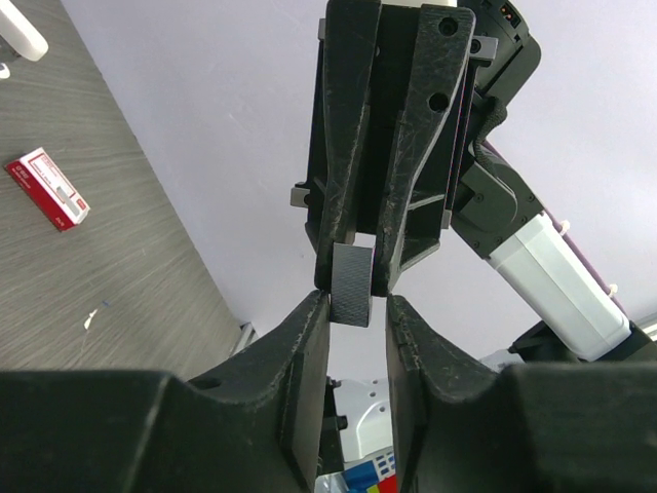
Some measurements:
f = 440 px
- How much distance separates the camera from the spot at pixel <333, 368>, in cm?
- 75.9 cm
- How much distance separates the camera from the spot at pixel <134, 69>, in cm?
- 63.9 cm
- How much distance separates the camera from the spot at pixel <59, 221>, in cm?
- 40.7 cm
